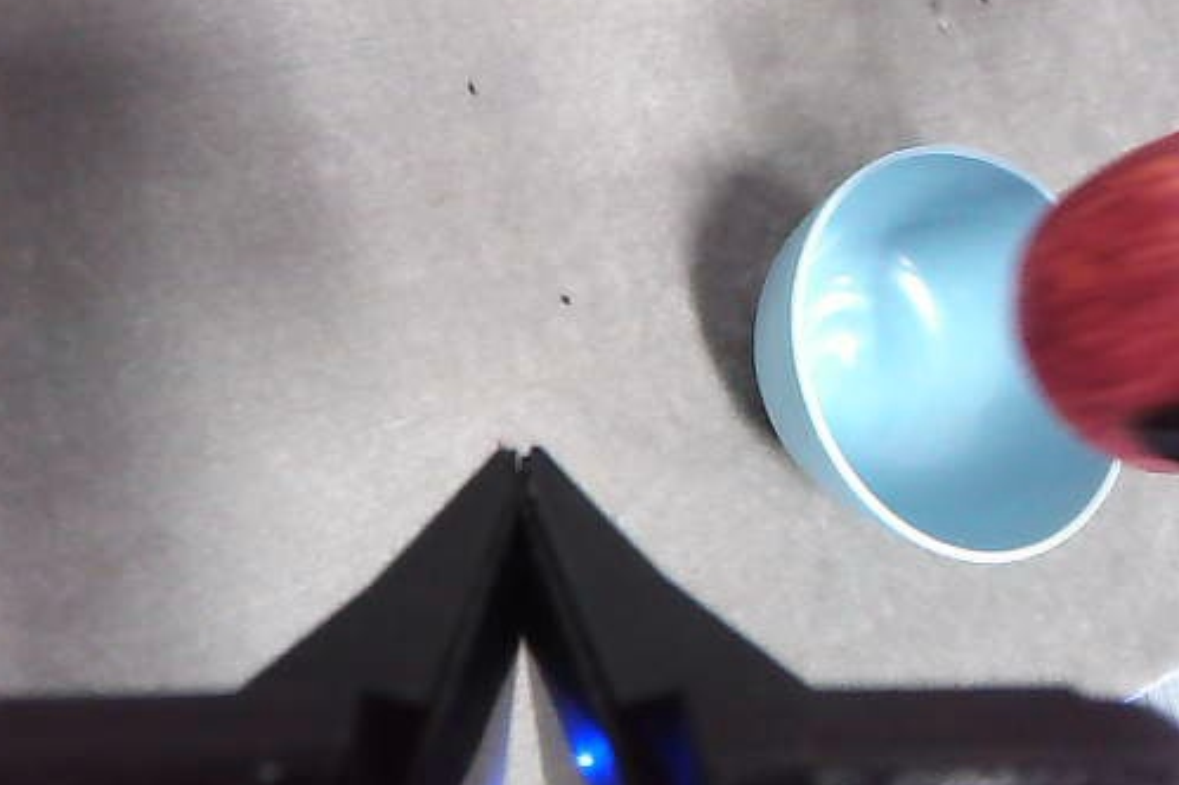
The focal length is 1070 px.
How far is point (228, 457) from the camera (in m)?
0.29
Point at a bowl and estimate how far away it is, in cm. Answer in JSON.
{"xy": [903, 362], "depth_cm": 37.0}
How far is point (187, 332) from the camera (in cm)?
29.6
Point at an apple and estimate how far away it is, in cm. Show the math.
Position in the image: (1144, 296)
Edges: (1136, 150), (1136, 464)
Size in the image = 464 - 150 = 314 px
Physical size: about 6.6 cm
Depth = focal length * physical size / size in the image = 1070 * 6.6 / 314 = 22.5 cm
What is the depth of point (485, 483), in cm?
11.8
